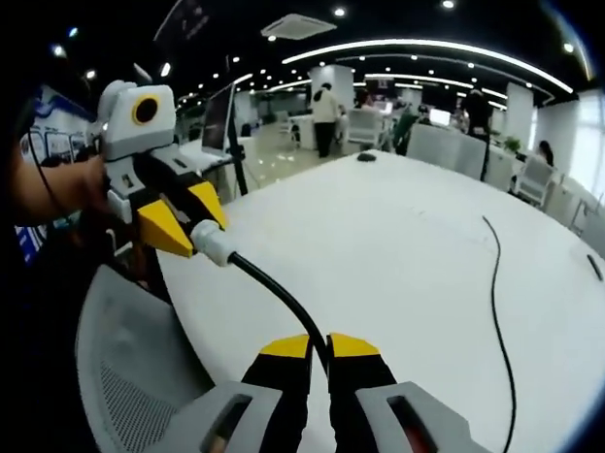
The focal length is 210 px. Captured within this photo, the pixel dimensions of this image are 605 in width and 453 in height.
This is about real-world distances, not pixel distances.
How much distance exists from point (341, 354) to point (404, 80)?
22.891ft

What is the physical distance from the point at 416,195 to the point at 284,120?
15.055ft

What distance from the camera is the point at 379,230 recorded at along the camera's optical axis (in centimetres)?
46.4

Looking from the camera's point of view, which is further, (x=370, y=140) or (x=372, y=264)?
(x=370, y=140)

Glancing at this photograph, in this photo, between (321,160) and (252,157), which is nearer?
(252,157)

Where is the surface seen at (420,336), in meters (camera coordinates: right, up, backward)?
(0.174, -0.161, -0.234)

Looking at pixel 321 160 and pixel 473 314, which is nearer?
pixel 473 314

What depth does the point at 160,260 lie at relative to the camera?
1.431 ft

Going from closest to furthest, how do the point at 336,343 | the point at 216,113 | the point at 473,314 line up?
the point at 336,343, the point at 473,314, the point at 216,113

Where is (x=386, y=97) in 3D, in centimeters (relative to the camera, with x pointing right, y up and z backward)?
(141.1, 226.7, -284.1)

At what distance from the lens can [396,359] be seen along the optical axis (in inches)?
8.41

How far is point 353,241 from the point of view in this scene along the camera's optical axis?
439mm

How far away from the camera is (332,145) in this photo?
384.3 centimetres

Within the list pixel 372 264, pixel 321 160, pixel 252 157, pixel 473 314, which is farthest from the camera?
pixel 321 160

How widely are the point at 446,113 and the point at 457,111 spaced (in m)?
0.218

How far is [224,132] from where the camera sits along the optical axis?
55.8 centimetres

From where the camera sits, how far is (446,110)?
228.6 cm

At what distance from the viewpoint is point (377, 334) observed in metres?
0.253

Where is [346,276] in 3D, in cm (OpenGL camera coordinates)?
(7.8, -9.1, -35.5)

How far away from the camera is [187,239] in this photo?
0.379ft

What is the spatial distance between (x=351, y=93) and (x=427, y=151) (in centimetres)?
538.2

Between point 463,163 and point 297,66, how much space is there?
6126 millimetres

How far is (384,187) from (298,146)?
13.788 feet
